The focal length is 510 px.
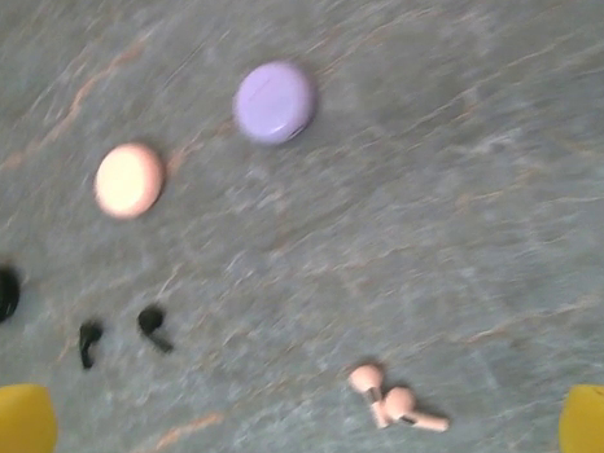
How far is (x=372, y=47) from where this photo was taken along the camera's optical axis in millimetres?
298

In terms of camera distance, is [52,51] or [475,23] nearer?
[475,23]

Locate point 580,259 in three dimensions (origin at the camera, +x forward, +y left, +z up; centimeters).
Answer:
(24.1, -13.3, -1.6)

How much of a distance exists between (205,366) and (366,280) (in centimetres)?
11.7

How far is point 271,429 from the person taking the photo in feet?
0.967

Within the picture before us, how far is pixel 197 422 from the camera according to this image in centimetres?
31.5

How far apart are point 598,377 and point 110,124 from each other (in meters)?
0.346

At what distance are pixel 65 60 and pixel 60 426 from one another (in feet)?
0.921

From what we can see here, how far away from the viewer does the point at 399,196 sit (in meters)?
0.281

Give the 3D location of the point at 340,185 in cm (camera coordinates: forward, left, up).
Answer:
(29.6, -2.2, 2.4)

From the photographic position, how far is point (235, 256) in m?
0.318

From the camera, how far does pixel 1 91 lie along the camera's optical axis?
17.03 inches

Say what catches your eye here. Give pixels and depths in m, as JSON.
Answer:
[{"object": "pink earbuds", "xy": [397, 403], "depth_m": 0.259}]

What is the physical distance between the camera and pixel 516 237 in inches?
9.99

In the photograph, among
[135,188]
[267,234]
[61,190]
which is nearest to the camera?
[267,234]

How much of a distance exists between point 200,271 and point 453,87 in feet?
0.621

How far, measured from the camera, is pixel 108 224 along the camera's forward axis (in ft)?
1.197

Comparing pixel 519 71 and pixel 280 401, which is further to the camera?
pixel 280 401
